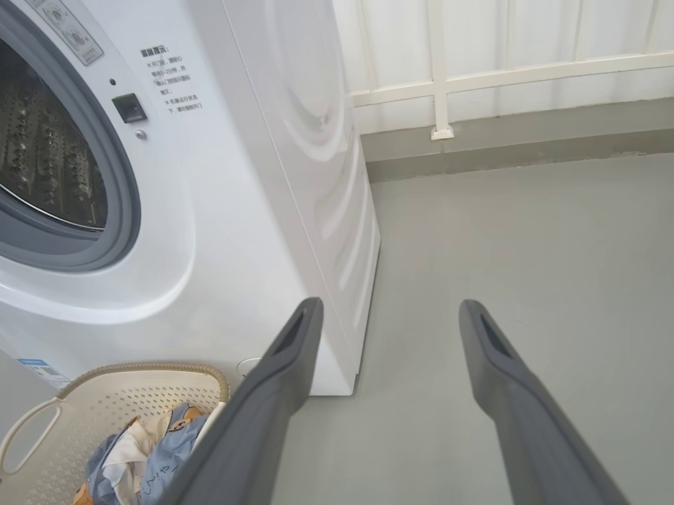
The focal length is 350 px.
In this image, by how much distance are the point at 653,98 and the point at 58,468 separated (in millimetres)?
1648

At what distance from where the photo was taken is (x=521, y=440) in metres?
0.062

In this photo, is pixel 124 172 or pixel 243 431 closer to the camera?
pixel 243 431

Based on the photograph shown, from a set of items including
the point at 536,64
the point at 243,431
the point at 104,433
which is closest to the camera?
the point at 243,431

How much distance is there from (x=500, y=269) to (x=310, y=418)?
0.452 meters

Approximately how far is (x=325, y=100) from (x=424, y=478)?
52.1cm

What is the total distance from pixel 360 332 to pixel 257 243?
303mm

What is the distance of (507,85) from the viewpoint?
38.20 inches

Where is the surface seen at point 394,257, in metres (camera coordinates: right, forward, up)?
(0.133, 0.794, -0.012)

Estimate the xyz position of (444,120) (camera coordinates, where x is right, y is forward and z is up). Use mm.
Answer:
(335, 1050, 411)

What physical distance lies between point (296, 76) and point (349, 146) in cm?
22.2

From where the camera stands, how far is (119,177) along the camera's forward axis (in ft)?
1.162

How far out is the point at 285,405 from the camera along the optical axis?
0.076m

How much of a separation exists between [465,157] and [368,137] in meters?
0.354

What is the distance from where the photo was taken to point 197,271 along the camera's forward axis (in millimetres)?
399

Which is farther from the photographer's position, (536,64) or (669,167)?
(536,64)

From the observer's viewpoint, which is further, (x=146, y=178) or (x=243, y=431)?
(x=146, y=178)

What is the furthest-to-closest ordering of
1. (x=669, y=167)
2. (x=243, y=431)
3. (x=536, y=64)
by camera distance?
(x=536, y=64), (x=669, y=167), (x=243, y=431)

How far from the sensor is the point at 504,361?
3.06 inches

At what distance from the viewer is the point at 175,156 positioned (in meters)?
0.314

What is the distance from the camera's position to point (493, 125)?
1083mm

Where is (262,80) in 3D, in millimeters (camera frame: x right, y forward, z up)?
(-66, 324, 156)

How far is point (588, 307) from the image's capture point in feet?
1.800
